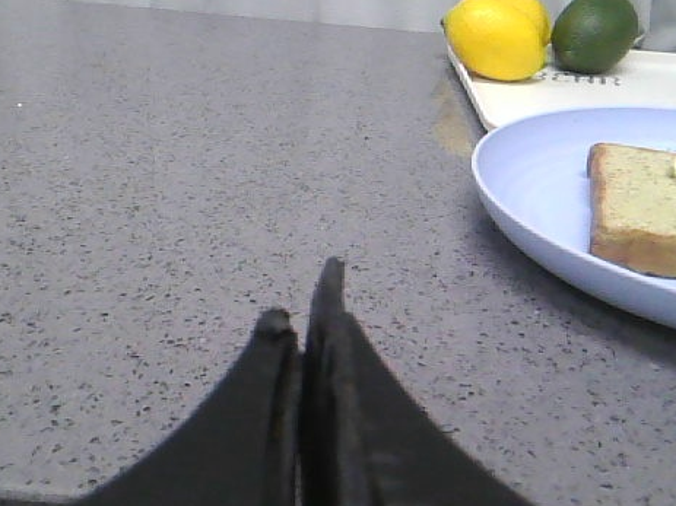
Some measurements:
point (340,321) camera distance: 11 centimeters
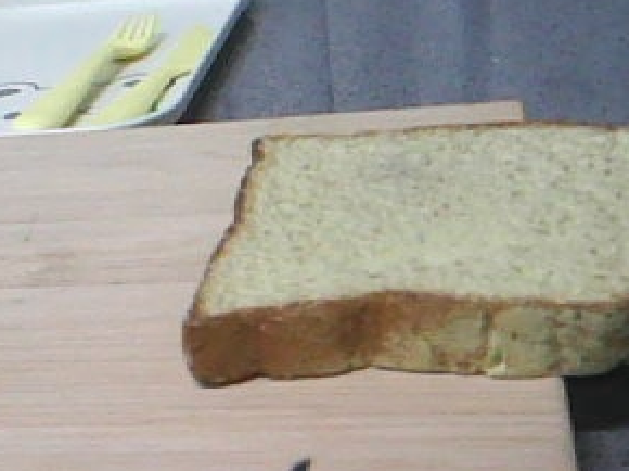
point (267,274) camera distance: 27 centimeters
